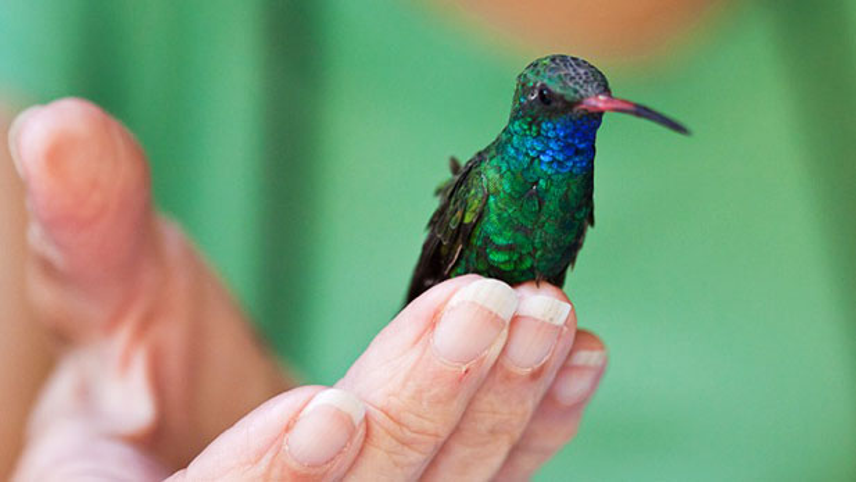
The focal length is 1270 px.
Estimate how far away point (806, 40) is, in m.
0.311
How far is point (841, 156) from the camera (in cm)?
31.2
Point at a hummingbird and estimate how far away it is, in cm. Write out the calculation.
Pixel: (527, 182)
Edge pixels: (408, 302), (602, 74)
Size in the image = sqrt((602 - 408)^2 + (302 - 74)^2) = 299 px
True size: about 5.4 cm
Depth = focal length * true size / size in the image = 1270 * 5.4 / 299 = 22.9 cm
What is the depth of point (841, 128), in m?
0.305
